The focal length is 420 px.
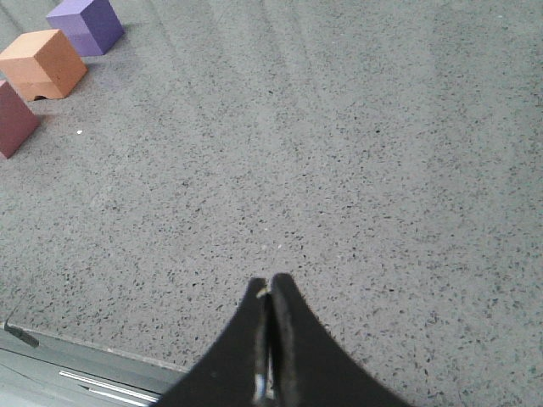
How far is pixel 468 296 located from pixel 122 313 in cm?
22.1

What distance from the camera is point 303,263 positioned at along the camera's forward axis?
281 mm

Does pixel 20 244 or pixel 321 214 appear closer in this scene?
pixel 321 214

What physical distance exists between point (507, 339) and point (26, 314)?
1.031 feet

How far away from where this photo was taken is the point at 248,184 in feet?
1.123

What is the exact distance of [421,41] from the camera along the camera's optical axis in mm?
418

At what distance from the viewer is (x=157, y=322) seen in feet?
0.910

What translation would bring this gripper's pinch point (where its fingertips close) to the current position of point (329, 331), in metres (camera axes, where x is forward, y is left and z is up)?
(0.130, -0.033, -0.049)

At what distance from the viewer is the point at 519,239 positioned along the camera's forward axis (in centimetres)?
25.6

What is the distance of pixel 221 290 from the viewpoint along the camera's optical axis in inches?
11.10

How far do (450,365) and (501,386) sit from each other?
2.4 centimetres

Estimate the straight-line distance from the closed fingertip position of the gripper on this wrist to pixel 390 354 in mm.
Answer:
142

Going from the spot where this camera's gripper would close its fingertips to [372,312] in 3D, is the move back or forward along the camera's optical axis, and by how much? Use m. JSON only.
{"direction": "forward", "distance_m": 0.131}

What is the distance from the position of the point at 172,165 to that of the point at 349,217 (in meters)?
0.173

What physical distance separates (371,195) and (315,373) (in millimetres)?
247

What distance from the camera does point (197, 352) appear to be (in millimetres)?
257

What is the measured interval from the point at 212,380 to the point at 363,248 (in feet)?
0.729

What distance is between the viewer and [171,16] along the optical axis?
600mm

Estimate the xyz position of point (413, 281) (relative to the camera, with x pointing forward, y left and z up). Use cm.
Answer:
(25.4, -8.8, -5.3)

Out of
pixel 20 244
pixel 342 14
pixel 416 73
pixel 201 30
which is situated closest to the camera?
pixel 20 244

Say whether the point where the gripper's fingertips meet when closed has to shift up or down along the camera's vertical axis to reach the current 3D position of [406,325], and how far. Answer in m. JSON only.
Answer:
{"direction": "down", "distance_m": 0.043}

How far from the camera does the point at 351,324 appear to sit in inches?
9.68

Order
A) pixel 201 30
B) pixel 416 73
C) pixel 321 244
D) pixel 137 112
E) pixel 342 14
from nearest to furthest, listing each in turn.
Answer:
pixel 321 244
pixel 416 73
pixel 137 112
pixel 342 14
pixel 201 30

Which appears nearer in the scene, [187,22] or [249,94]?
[249,94]

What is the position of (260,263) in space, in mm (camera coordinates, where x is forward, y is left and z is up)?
(289, 5, -48)

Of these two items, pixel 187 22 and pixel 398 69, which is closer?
pixel 398 69

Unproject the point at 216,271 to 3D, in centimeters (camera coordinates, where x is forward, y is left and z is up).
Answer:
(29.3, 3.6, -5.5)
